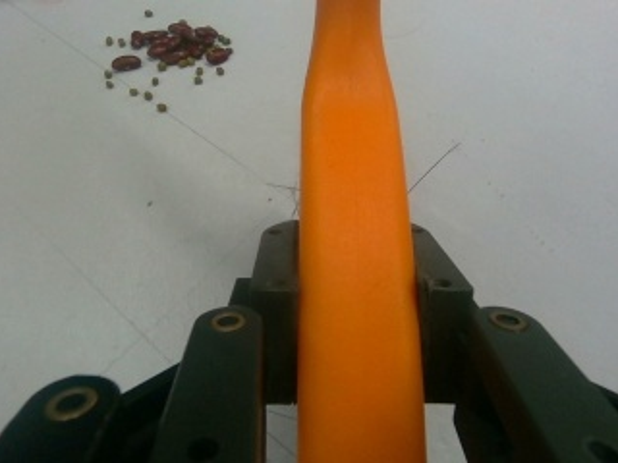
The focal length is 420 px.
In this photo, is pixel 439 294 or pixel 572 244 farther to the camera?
pixel 572 244

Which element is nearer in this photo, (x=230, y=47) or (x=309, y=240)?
(x=309, y=240)

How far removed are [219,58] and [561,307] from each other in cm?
23.2

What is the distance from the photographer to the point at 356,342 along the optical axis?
0.076 meters

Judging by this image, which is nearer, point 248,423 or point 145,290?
point 248,423

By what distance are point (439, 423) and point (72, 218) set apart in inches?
7.44

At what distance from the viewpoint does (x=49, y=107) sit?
0.242 metres

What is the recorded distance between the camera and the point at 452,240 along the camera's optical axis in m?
0.201

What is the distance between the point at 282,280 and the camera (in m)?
0.081

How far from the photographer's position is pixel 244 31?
0.917 ft

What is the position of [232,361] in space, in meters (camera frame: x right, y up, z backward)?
(-0.011, -0.019, -0.061)

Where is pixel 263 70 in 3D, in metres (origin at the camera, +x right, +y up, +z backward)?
(-0.028, 0.100, -0.260)

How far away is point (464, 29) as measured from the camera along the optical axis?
0.284 metres

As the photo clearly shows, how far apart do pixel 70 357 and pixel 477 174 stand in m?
0.210

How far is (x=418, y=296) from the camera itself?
0.081 m

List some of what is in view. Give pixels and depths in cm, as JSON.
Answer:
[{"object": "handle", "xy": [356, 193], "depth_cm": 9.0}]

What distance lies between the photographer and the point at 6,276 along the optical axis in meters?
0.187
